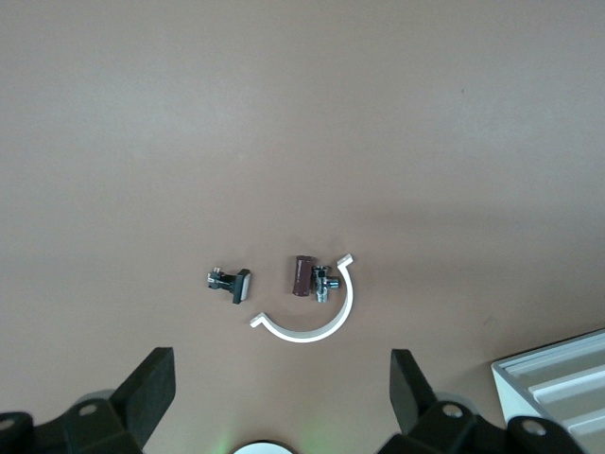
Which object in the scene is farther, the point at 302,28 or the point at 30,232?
the point at 30,232

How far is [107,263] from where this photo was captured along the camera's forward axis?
0.594 metres

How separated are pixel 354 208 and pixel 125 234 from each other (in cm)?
36.8

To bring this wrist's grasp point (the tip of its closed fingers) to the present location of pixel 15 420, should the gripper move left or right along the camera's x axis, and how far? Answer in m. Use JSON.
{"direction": "left", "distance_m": 0.068}

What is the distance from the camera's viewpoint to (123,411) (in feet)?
0.370

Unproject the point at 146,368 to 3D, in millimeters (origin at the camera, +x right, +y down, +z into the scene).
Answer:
(-57, 49, 131)

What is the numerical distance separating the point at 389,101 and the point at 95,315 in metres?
0.591

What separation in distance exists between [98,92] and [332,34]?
357 millimetres

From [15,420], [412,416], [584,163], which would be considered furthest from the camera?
[584,163]

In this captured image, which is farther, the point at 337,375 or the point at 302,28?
the point at 337,375

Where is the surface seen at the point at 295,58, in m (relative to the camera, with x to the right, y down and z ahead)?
(-0.015, -0.255, 0.538)

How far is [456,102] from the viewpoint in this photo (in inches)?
21.85

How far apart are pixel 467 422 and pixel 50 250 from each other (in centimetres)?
66.8

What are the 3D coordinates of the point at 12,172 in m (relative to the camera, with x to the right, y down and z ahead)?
(-0.453, -0.091, 0.562)

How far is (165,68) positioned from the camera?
53.7cm

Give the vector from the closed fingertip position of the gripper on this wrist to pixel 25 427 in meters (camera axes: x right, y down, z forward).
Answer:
(-0.065, -0.010, -0.067)

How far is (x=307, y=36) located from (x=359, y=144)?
0.174m

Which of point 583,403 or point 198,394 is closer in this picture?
point 583,403

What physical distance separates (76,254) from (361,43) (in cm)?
55.5

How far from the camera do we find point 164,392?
0.143 metres

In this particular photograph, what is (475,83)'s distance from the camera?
55.0cm

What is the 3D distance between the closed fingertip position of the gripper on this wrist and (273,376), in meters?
0.515

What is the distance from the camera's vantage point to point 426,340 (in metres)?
0.633

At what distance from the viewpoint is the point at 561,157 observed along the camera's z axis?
1.888 ft

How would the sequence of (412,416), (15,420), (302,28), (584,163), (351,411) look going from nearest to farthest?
(15,420), (412,416), (302,28), (584,163), (351,411)

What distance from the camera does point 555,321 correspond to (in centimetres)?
63.1

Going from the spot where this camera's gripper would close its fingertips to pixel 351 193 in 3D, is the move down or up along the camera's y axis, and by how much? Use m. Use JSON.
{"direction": "up", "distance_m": 0.122}
